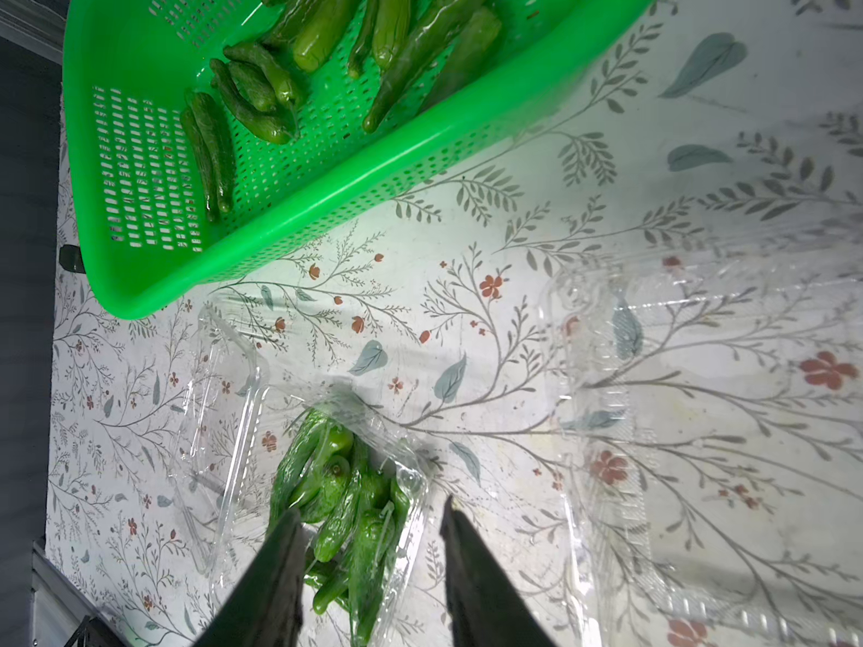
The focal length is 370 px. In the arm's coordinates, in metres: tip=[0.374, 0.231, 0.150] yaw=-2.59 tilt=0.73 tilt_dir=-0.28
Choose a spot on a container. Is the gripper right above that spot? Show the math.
Container: pixel (246, 401)
Spot straight below the gripper: (379, 531)
Offset right in the picture ≈ -0.221 m
Offset up in the picture ≈ -0.005 m (as if seen from straight overhead; perspective puts the point's pixel above the landing spot)
Picture right, in the arm's axes = (cos(yaw), sin(yaw)) = (cos(-2.59), sin(-2.59)) = (-0.852, -0.524)
Picture up, in the arm's axes = (-sin(yaw), cos(yaw)) = (0.524, -0.852)
Move = offset right × picture right + offset up × picture up = -0.221 × (-0.852, -0.524) + (-0.005) × (0.524, -0.852) = (0.186, 0.120) m
Target = tip + move = (0.374, 0.231) + (0.186, 0.120) = (0.560, 0.351) m
Distance to move = √(0.186² + 0.120²) = 0.221 m
Lined up (within 0.02 m)? 0.221 ≥ 0.02, so no
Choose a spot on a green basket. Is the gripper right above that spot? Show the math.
Green basket: pixel (140, 46)
Spot straight below the gripper: (379, 531)
Offset right in the picture ≈ -0.292 m
Offset up in the picture ≈ 0.288 m
Picture right, in the arm's axes = (cos(yaw), sin(yaw)) = (cos(-2.59), sin(-2.59)) = (-0.852, -0.524)
Picture up, in the arm's axes = (-sin(yaw), cos(yaw)) = (0.524, -0.852)
Move = offset right × picture right + offset up × picture up = -0.292 × (-0.852, -0.524) + 0.288 × (0.524, -0.852) = (0.400, -0.092) m
Target = tip + move = (0.374, 0.231) + (0.400, -0.092) = (0.774, 0.139) m
Distance to move = √(0.400² + (-0.092)²) = 0.410 m
Lined up (within 0.02 m)? 0.410 ≥ 0.02, so no
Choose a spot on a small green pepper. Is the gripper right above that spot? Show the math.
Small green pepper: pixel (264, 126)
Spot straight below the gripper: (379, 531)
Offset right in the picture ≈ -0.163 m
Offset up in the picture ≈ 0.197 m
Picture right, in the arm's axes = (cos(yaw), sin(yaw)) = (cos(-2.59), sin(-2.59)) = (-0.852, -0.524)
Picture up, in the arm's axes = (-sin(yaw), cos(yaw)) = (0.524, -0.852)
Move = offset right × picture right + offset up × picture up = -0.163 × (-0.852, -0.524) + 0.197 × (0.524, -0.852) = (0.242, -0.082) m
Target = tip + move = (0.374, 0.231) + (0.242, -0.082) = (0.616, 0.149) m
Distance to move = √(0.242² + (-0.082)²) = 0.256 m
Lined up (within 0.02 m)? 0.256 ≥ 0.02, so no
